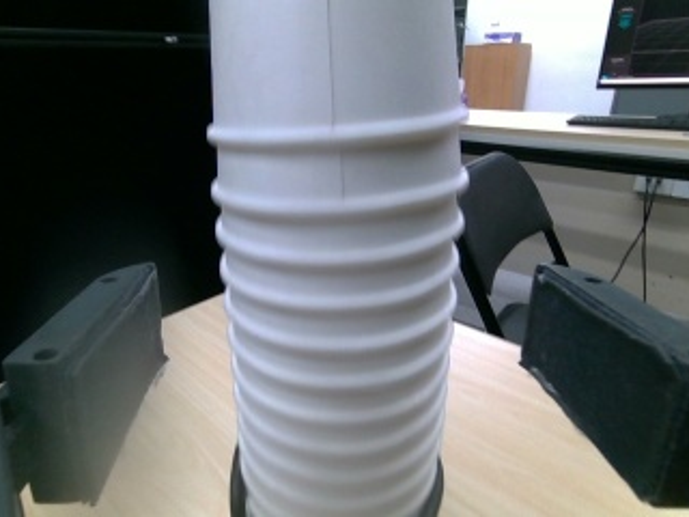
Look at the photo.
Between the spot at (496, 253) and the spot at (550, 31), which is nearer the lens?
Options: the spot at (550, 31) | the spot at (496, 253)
the spot at (496, 253)
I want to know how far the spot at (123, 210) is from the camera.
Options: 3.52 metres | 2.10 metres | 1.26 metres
1.26 metres
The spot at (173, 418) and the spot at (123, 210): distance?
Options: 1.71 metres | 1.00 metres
1.00 metres
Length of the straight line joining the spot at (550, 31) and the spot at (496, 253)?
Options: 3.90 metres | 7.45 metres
3.90 metres
